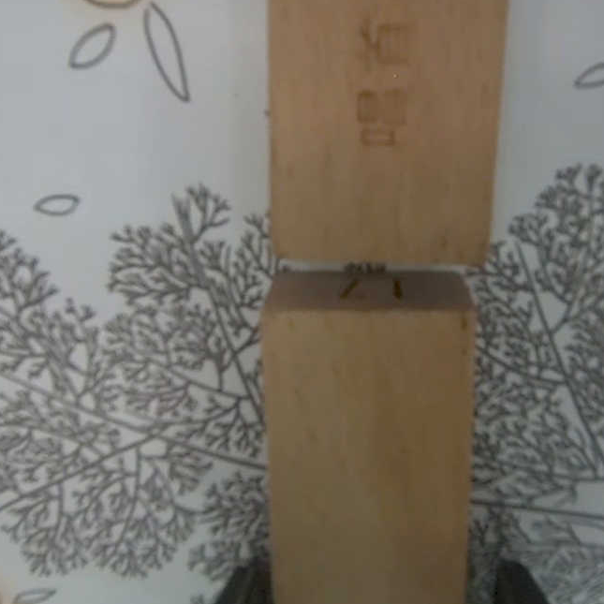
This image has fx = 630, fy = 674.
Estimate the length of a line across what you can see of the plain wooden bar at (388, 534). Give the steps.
Physical size ≈ 2.5 cm
Edge pixels: (271, 534), (466, 534)
Apparent size = 466 - 271 = 195 px
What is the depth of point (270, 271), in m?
0.086
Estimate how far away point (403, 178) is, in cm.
6.9
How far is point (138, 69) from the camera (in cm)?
7.9
